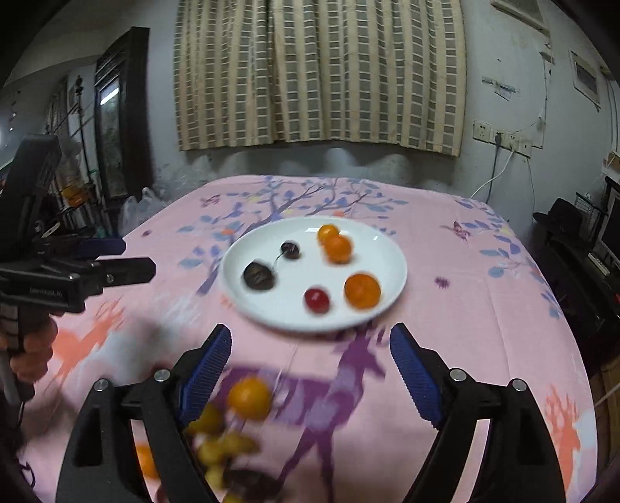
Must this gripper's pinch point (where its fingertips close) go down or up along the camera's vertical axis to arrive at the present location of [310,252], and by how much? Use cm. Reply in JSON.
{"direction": "up", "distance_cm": 5.4}

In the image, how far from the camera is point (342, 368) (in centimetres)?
21.9

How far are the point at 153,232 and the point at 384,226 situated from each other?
0.51 m

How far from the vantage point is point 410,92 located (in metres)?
0.65

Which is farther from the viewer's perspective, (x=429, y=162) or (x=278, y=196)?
(x=429, y=162)

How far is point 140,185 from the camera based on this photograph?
4.180 ft

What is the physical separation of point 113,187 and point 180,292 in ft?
5.54

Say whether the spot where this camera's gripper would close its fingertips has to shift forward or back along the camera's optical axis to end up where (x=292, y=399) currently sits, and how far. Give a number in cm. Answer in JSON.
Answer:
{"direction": "forward", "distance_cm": 6.5}

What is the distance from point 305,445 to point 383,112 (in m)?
1.06

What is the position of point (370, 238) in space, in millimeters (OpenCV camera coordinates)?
(96, -41, 380)

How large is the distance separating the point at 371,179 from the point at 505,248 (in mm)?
774

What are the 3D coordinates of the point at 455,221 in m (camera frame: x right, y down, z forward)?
(0.326, -0.094, 0.467)

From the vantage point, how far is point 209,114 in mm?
960

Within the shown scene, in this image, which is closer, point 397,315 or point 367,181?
point 397,315

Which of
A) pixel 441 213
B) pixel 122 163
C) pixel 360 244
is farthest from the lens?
pixel 122 163

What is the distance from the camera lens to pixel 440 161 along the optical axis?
88.2cm

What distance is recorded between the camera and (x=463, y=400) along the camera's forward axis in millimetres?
58

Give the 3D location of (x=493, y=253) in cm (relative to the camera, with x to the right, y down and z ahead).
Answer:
(34.1, -1.9, 35.2)

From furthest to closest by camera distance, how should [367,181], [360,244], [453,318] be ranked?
[367,181], [360,244], [453,318]

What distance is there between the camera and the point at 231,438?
0.14 meters

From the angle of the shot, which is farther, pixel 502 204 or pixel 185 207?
pixel 502 204

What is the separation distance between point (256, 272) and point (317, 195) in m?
0.33

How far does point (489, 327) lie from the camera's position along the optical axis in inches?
9.09

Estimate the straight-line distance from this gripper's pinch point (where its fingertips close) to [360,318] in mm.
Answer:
114

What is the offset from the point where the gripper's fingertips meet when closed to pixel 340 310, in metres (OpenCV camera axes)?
(0.033, 0.019, 0.151)

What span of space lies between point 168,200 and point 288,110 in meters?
0.81

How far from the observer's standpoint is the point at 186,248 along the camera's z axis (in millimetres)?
411
